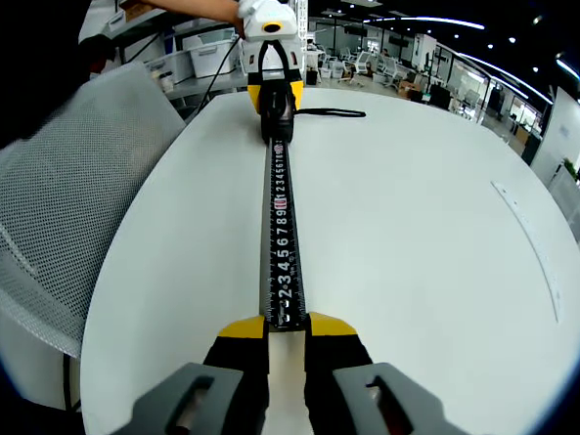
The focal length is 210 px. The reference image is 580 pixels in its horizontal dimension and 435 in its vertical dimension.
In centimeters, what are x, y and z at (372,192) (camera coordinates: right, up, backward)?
(9.0, 2.8, -21.4)

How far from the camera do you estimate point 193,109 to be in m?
1.295

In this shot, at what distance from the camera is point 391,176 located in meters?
0.234

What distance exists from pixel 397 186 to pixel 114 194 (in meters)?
0.368

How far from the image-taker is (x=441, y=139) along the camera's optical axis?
0.341 meters

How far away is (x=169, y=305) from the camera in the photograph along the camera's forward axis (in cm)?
13.0

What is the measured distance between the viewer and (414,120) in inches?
15.54

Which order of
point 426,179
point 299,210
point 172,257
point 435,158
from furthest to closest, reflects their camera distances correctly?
1. point 435,158
2. point 426,179
3. point 299,210
4. point 172,257

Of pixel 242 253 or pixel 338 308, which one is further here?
pixel 242 253

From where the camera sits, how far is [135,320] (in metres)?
0.117

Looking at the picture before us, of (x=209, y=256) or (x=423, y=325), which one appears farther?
(x=209, y=256)

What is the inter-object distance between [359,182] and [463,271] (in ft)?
0.496

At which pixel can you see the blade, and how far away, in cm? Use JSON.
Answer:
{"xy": [281, 241], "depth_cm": 15.5}

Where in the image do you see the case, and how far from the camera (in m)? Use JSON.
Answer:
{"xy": [275, 120], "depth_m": 0.247}

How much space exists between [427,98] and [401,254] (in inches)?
210.26

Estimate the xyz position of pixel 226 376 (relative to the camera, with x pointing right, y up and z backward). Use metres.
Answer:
(-0.021, -0.053, -0.051)

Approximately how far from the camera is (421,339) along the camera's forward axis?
0.110 meters

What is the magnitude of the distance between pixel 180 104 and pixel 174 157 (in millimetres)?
1782

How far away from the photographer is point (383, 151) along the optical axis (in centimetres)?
27.7
